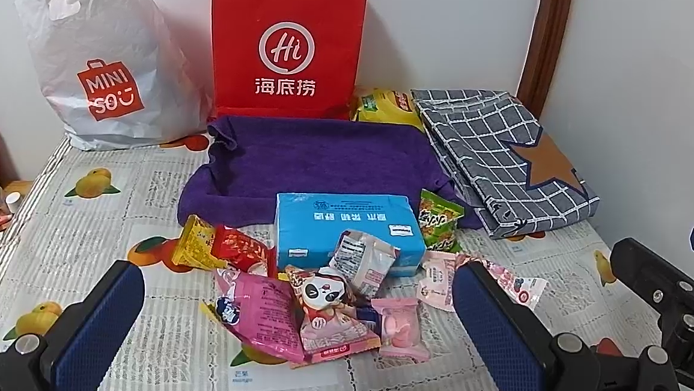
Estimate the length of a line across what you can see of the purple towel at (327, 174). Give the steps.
Physical size ≈ 34.7 cm
Edges: (198, 170), (449, 179)
Apparent size = √((449 − 198)² + (179 − 170)²) = 251 px
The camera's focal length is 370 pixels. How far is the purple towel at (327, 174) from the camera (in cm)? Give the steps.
Depth = focal length × physical size / apparent size = 370 × 34.7 / 251 = 51.2 cm
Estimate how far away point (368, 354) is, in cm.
30.9
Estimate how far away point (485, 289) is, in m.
0.090
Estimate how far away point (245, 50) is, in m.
0.543
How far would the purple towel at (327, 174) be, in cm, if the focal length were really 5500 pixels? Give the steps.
Depth = focal length × physical size / apparent size = 5500 × 34.7 / 251 = 760.4 cm
